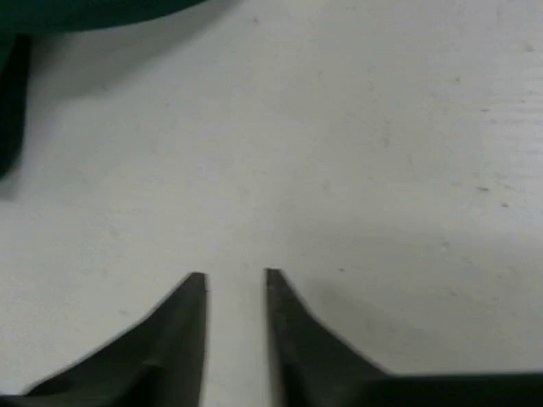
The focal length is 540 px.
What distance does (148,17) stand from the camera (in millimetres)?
211

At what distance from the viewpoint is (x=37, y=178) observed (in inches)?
10.31

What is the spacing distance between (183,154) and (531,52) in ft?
0.422

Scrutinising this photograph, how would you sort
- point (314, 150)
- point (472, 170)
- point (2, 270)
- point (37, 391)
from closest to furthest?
point (37, 391)
point (472, 170)
point (314, 150)
point (2, 270)

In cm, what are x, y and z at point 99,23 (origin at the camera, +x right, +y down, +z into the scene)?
(-6.7, -7.0, 20.9)

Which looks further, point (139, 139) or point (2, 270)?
point (2, 270)

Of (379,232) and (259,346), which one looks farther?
(259,346)

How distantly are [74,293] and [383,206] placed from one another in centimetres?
15.1

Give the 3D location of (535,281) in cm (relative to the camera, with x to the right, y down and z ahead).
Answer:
(7.6, 2.2, 15.7)

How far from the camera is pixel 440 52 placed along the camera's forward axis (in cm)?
17.1

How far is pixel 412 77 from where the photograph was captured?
176mm

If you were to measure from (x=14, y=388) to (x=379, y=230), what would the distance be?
0.208m

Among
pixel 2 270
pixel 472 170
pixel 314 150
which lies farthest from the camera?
pixel 2 270

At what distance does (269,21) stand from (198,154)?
57 millimetres

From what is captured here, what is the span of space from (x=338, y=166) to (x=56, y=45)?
0.157 meters

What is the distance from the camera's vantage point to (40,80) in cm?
26.2

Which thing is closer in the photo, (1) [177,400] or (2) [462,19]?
(1) [177,400]

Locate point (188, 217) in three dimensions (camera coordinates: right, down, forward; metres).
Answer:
(-0.033, 0.006, 0.217)

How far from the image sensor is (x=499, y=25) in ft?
0.536

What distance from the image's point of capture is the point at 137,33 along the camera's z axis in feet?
0.761

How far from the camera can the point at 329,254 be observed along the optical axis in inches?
7.38

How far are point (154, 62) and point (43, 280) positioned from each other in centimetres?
11.9

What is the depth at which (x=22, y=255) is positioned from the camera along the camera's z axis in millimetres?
267
